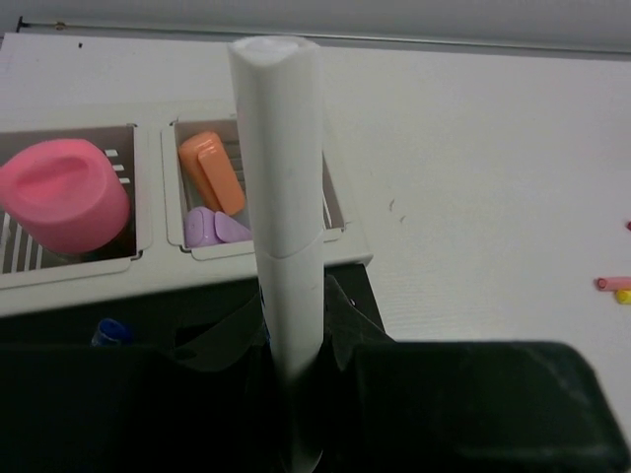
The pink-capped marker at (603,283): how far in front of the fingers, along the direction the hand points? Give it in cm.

10.8

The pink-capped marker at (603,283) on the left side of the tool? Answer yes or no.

No

